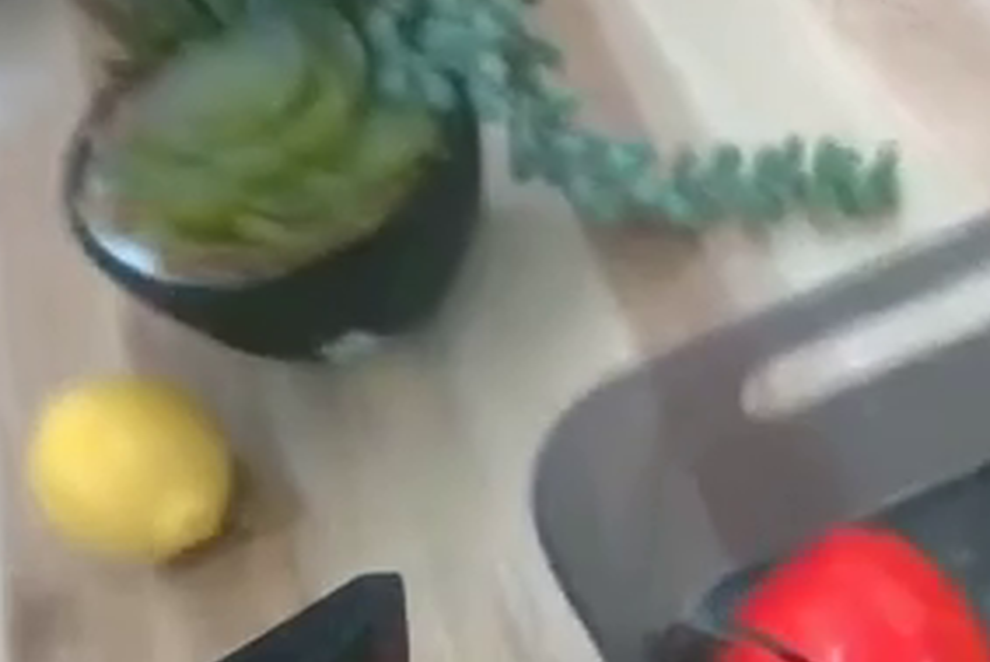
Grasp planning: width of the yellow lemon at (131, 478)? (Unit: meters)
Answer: 0.045
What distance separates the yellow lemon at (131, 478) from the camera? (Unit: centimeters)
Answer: 25.8
